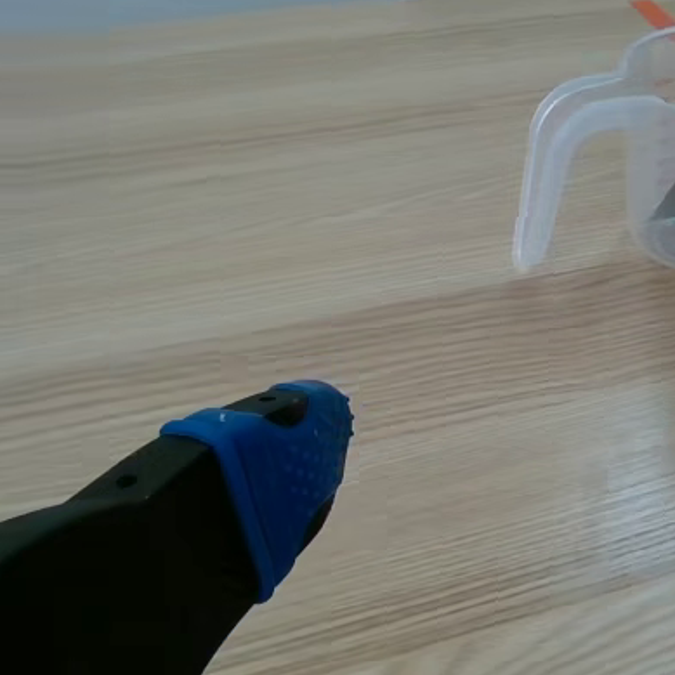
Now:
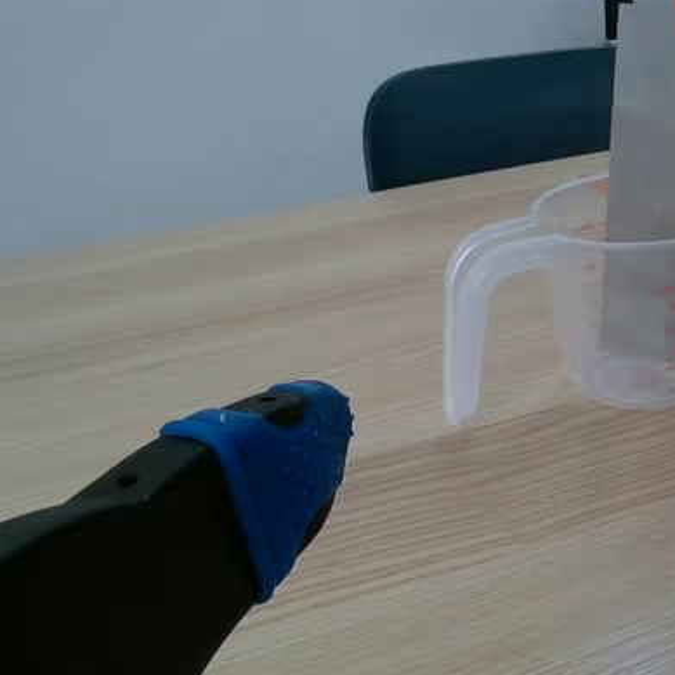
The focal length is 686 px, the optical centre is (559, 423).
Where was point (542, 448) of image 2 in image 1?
[603, 302]
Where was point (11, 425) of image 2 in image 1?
[77, 233]
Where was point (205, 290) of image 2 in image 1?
[245, 100]
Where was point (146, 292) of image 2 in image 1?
[182, 95]
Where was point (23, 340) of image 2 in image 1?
[62, 139]
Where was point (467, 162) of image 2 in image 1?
out of view
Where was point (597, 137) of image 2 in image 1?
out of view
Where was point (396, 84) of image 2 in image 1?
out of view
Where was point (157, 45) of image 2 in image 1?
out of view
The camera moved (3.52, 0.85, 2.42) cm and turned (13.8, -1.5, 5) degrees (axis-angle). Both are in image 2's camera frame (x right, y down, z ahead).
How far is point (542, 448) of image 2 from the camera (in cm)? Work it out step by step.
Same point in image 1: (603, 302)
Lens distortion: small
Corrected for the turn = (603, 302) rotated by (-13.8, 1.5, -5) degrees = (617, 464)
Parallax in x = 617 - 542 = 75 px
Pixels from centre = 617 - 559 = 58 px
Depth = (focal length * move right - pixels from centre * move ahead) / parallax = (686 * 3.52 - 58 * 2.42) / 75 = (2414.72 - 140.36) / 75 = 2274.36 / 75 = 30.3 cm
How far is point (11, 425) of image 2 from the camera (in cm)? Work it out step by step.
Same point in image 1: (77, 233)
Lens distortion: too large to triangulate
Depth ≈ 34.7 cm
